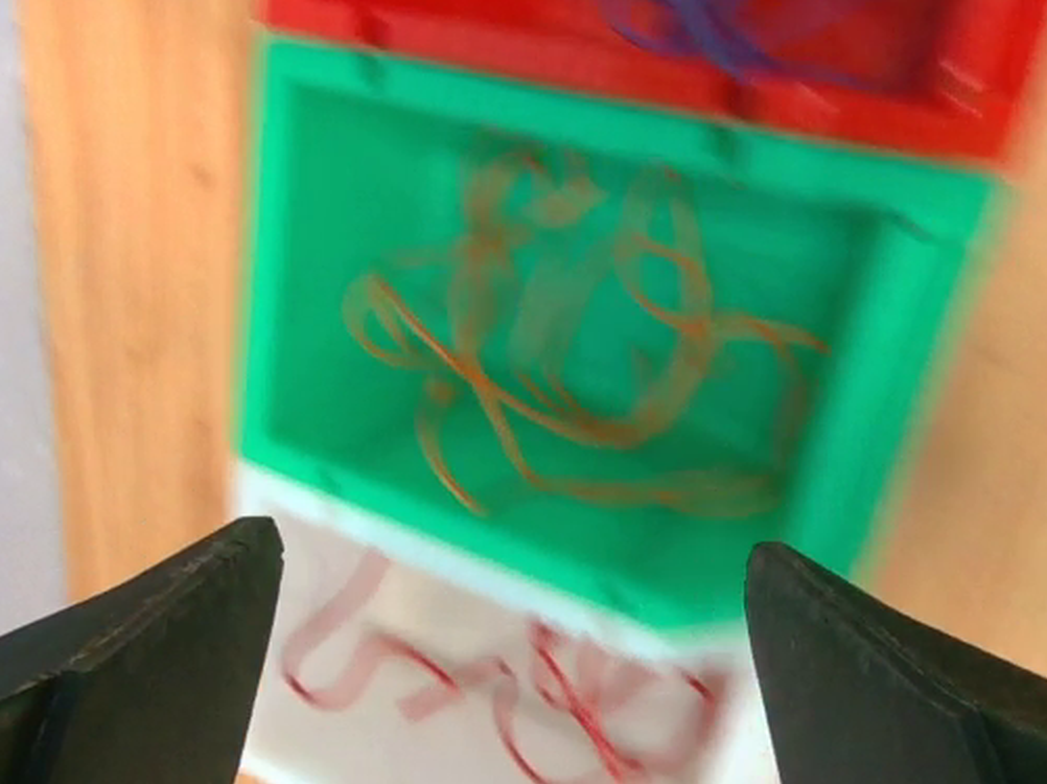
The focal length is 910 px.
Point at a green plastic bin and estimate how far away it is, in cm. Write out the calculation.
Location: (839, 226)
Opposite edges: (251, 292), (912, 421)
Size in the image = sqrt((912 - 251)^2 + (421 - 292)^2) = 673 px
Physical size: about 17.8 cm
Depth = focal length * physical size / size in the image = 910 * 17.8 / 673 = 24.1 cm
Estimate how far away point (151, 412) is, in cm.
39.7
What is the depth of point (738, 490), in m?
0.271
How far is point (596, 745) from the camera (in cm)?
32.8
